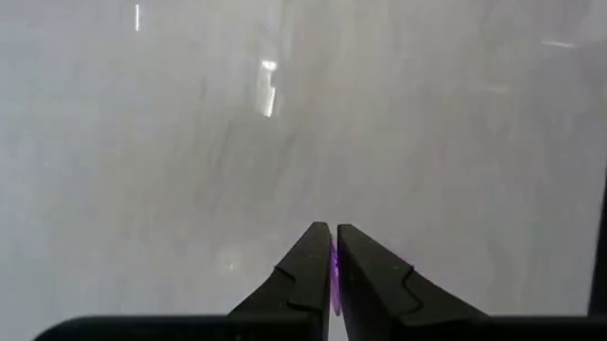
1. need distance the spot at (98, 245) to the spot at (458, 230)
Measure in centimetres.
17.0 centimeters
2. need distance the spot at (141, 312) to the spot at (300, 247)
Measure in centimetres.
11.0 centimeters
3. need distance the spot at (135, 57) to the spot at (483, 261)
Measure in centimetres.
19.5 centimeters
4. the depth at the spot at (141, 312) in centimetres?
15.9 centimeters
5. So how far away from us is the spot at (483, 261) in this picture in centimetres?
19.4 centimeters
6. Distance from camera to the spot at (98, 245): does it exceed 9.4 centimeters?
yes
